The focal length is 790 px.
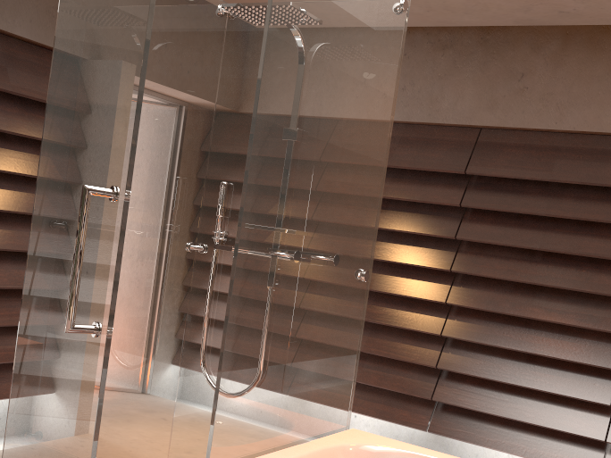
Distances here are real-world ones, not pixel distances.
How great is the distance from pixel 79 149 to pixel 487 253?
2.71 meters

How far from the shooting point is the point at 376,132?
301 cm

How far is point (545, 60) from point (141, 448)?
9.73 feet

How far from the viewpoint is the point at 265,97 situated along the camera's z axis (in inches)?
94.0

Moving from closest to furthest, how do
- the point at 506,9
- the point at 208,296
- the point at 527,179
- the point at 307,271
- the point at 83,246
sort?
1. the point at 83,246
2. the point at 307,271
3. the point at 208,296
4. the point at 506,9
5. the point at 527,179

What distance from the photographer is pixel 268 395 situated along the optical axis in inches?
102

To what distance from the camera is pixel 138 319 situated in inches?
130

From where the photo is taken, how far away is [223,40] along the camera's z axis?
11.7 feet

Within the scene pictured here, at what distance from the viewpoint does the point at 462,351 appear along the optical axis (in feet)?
14.8

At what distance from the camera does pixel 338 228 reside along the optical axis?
9.36 feet

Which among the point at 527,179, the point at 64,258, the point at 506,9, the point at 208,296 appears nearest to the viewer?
the point at 64,258

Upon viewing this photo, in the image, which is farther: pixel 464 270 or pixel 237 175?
pixel 464 270

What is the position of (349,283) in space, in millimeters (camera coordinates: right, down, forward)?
(167, 206, 2974)

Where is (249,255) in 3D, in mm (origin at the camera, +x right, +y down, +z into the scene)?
(-169, 82, 2409)

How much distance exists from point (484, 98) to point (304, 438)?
2551 millimetres

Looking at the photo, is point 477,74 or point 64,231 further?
point 477,74

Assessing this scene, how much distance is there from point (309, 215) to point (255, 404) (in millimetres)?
652

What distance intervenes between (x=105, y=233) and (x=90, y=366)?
14.3 inches

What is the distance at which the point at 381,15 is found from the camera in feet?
9.65

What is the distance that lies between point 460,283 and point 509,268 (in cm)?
32

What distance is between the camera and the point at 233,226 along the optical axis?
347 centimetres

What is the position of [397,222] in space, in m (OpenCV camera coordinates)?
(0.56, -0.04, 4.76)

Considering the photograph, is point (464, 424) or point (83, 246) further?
point (464, 424)
